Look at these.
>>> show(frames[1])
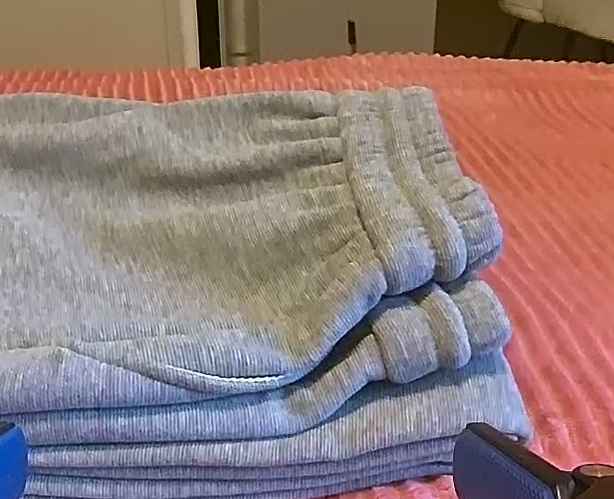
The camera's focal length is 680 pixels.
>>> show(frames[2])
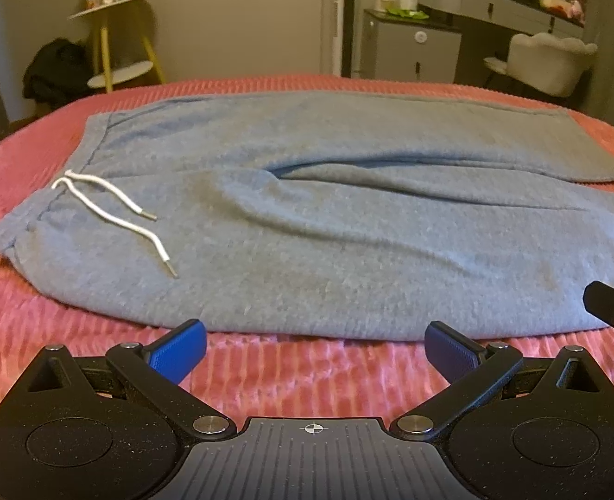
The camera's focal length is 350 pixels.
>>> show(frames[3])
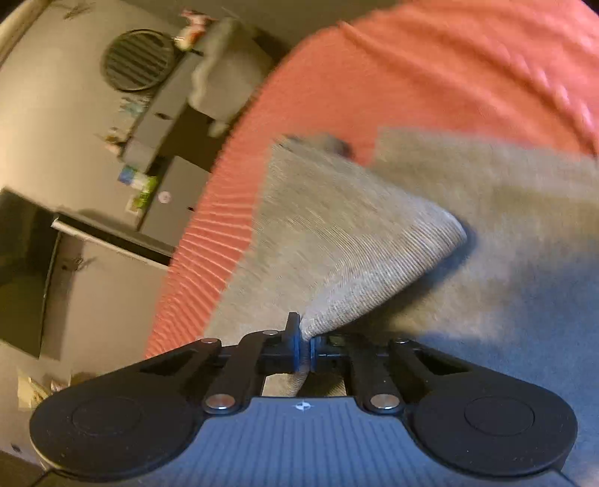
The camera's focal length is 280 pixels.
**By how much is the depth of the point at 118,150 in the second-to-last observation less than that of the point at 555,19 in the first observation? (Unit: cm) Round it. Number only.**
104

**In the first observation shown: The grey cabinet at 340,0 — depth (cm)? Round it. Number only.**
153

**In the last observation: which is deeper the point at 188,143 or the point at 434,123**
point at 188,143

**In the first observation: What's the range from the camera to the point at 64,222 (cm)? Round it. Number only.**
32

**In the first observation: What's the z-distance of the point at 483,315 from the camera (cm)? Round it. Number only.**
27

